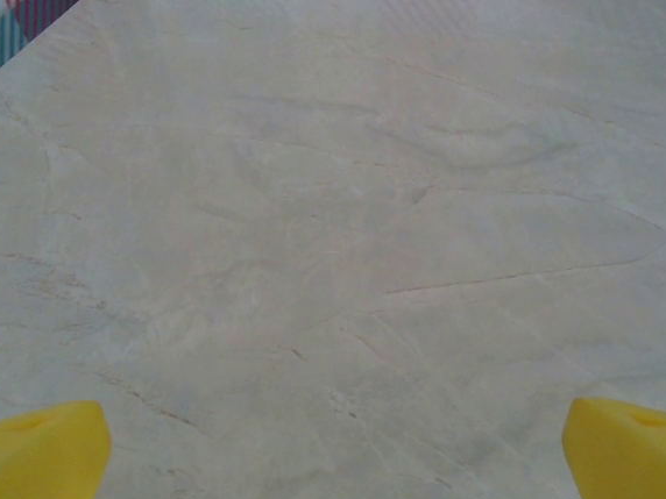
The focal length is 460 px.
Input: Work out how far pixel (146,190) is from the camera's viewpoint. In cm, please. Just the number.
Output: 21.0
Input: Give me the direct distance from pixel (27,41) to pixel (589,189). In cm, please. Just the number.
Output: 41.1
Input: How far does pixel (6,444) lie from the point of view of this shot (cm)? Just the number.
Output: 7.1
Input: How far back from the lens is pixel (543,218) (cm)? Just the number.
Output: 19.3
